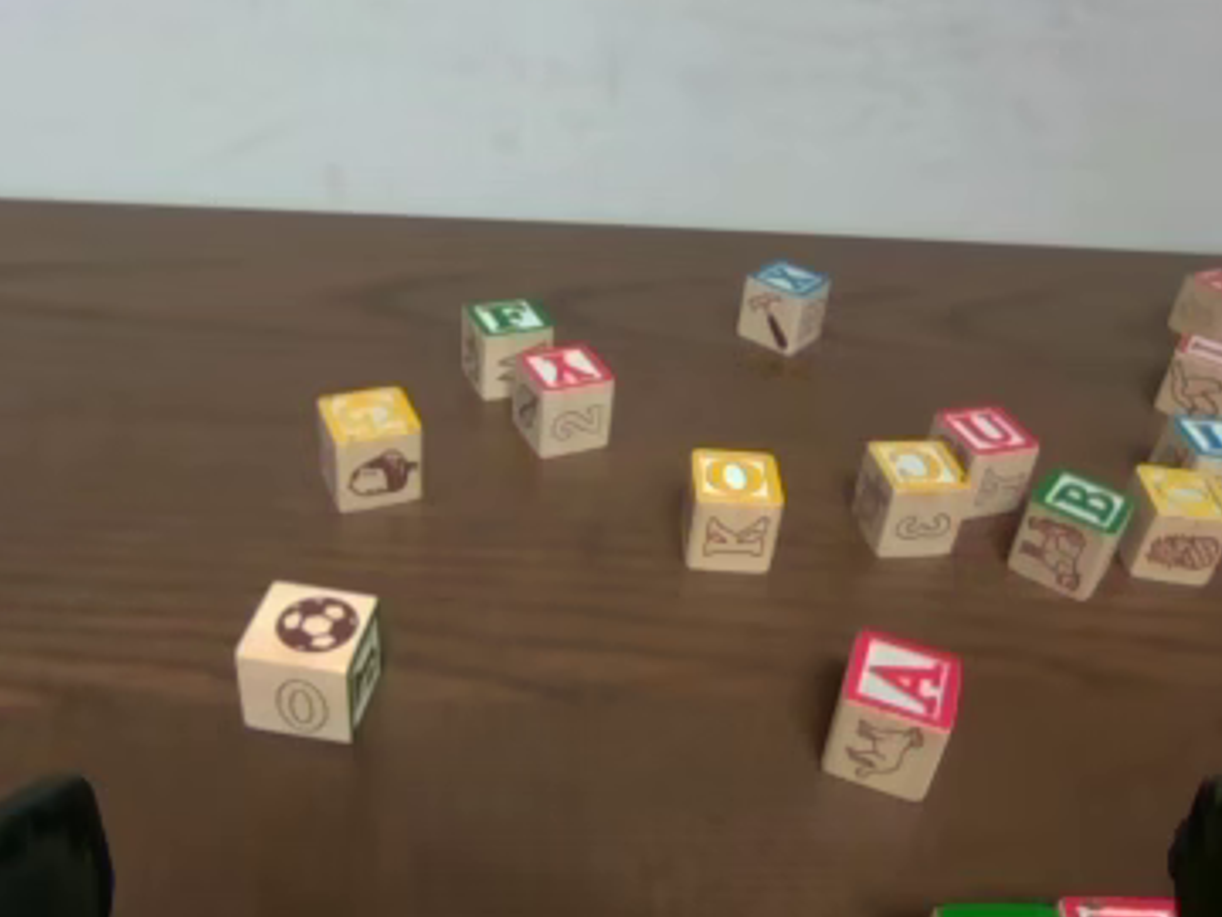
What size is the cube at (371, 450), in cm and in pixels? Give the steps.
Real size ≈ 3.9 cm
Endpoints: (363, 393), (379, 504)
Apparent size = √((379 - 363)² + (504 - 393)²) = 112 px
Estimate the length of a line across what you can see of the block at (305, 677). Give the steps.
Real size ≈ 4.0 cm
Endpoints: (297, 735), (320, 588)
Apparent size = √((320 - 297)² + (735 - 588)²) = 149 px
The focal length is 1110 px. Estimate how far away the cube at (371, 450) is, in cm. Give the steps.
Depth = focal length · real size / apparent size = 1110 · 3.9 / 112 = 38.7 cm
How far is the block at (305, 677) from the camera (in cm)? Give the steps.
Depth = focal length · real size / apparent size = 1110 · 4.0 / 149 = 29.8 cm
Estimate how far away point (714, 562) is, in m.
0.375
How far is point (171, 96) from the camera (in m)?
0.552
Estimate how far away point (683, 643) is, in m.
0.348
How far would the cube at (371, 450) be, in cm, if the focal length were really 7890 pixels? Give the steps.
Depth = focal length · real size / apparent size = 7890 · 3.9 / 112 = 274.7 cm
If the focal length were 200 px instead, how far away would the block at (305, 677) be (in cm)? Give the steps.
Depth = focal length · real size / apparent size = 200 · 4.0 / 149 = 5.4 cm
